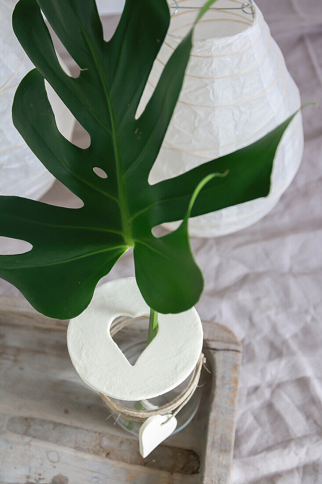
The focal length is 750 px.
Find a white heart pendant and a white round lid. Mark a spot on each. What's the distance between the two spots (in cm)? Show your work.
White heart pendant: at (155, 432), depth ≈ 53.7 cm
White round lid: at (151, 361), depth ≈ 53.5 cm
Difference across the image ≈ 5.2 cm
Depth difference = 53.7 − 53.5 = 0.2 cm
Total distance = √(difference across the image² + depth difference²) = √(5.2² + 0.2²) = 5.2 cm
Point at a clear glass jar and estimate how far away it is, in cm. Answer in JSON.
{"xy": [132, 354], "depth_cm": 63.1}
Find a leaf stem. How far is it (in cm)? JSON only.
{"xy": [152, 325], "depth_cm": 54.4}
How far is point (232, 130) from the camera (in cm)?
67.0
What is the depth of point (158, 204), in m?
0.468
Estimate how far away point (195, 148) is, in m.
0.679
